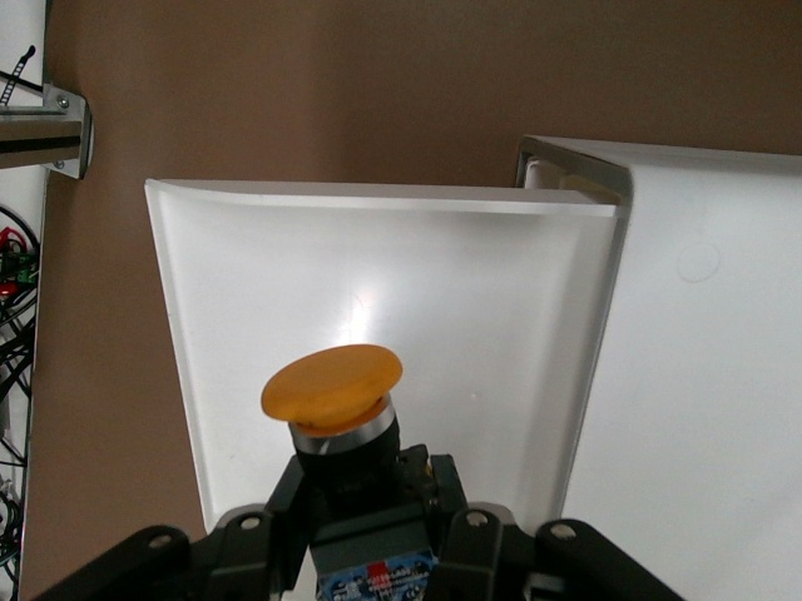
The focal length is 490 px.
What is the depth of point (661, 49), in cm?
40.1
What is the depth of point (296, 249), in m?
0.273
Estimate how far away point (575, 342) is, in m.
0.222
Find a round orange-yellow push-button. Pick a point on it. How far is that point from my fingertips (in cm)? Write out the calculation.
Where the fingertips would meet: at (372, 478), depth ≈ 16.4 cm
Round orange-yellow push-button: at (332, 387), depth ≈ 12.7 cm
Forward = object depth − fingertip depth = 12.7 − 16.4 = -3.7 cm
Right of the fingertips ≈ -0.8 cm
Down from the fingertips ≈ -3.7 cm
Straight-line distance = √(forward² + right² + down²) = √((-3.7)² + (-0.8)² + (-3.7)²) = 5.3 cm
